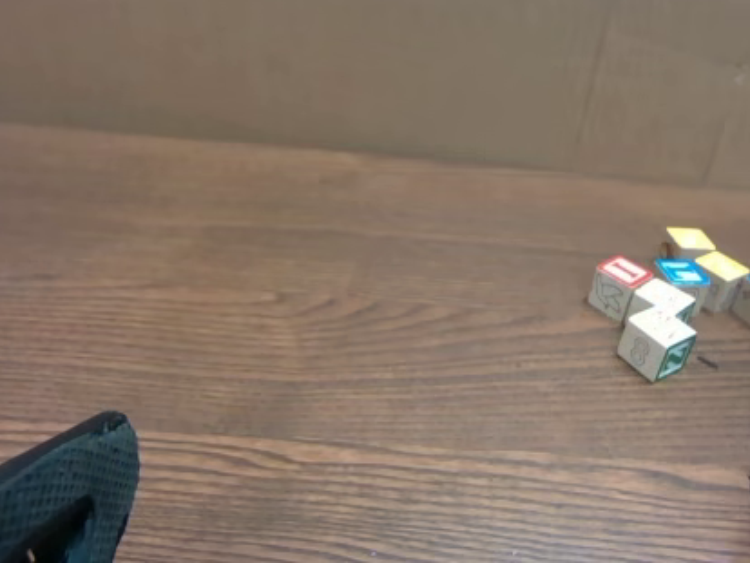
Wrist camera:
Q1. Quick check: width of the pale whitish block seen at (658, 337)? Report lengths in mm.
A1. approximately 43 mm

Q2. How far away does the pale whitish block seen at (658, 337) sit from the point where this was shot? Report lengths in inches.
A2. approximately 13.7 in

